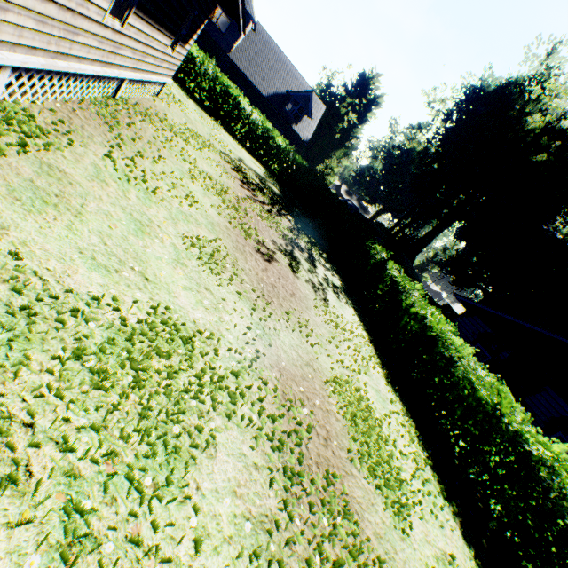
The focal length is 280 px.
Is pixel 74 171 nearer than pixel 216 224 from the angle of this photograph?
Yes

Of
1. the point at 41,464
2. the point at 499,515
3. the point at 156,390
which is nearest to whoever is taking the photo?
the point at 41,464

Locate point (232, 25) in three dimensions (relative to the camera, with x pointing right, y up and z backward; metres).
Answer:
(-4.43, 22.46, -24.66)

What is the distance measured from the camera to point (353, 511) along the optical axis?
386 centimetres

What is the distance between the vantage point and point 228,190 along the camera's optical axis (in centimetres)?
1020

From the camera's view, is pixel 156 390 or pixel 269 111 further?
pixel 269 111

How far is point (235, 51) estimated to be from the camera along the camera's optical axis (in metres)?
26.2

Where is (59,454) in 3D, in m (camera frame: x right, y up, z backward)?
(-1.76, -1.33, -2.22)

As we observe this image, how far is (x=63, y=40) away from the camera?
4.71 m

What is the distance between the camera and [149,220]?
540 centimetres

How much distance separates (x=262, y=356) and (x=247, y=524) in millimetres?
2462

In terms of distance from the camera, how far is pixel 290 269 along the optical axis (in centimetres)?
936

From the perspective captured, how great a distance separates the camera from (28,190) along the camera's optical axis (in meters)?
3.79

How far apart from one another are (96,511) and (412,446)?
6.68 metres

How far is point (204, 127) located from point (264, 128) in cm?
661

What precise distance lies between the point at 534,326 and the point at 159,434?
1746cm

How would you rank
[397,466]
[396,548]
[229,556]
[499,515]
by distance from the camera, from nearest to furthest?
[229,556], [396,548], [397,466], [499,515]

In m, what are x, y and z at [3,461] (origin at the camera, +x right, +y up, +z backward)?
(-1.98, -1.25, -2.00)

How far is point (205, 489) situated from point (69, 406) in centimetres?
145

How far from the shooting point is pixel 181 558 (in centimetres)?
225

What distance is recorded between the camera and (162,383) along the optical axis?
3.22 m

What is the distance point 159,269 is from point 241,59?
30.1 m

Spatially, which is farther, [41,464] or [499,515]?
[499,515]
